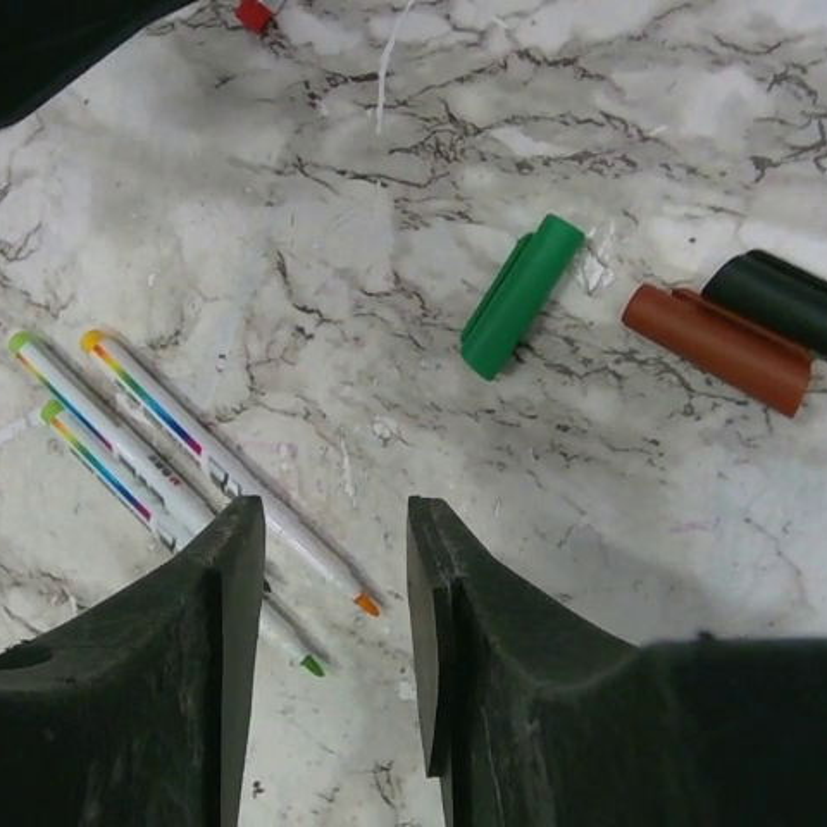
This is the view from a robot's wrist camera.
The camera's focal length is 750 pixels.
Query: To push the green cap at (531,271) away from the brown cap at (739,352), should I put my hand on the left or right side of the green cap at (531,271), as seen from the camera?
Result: right
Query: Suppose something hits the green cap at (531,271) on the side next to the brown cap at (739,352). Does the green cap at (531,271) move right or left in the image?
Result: left
